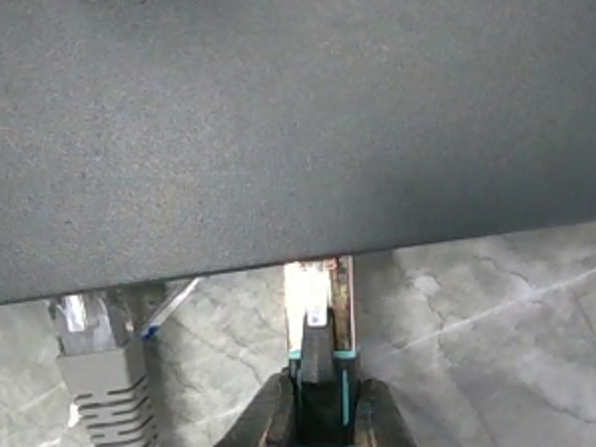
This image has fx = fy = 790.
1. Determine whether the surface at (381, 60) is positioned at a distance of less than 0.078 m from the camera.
no
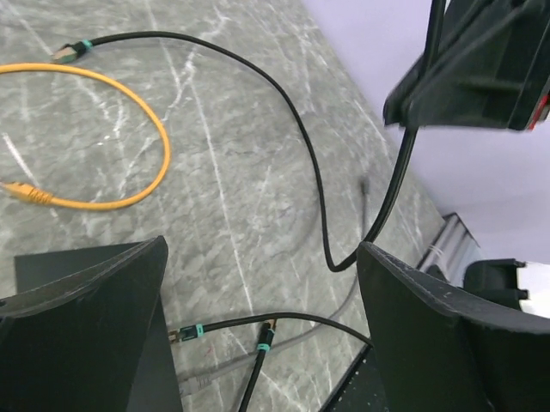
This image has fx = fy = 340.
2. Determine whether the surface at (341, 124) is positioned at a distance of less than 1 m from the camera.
yes
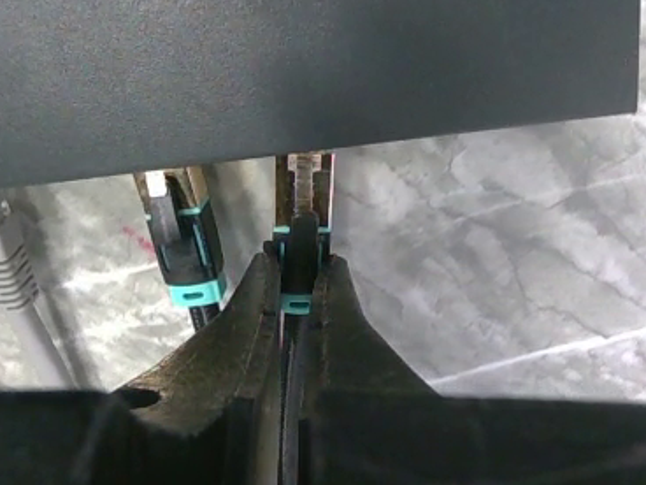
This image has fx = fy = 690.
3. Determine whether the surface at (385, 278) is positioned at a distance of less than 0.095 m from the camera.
no
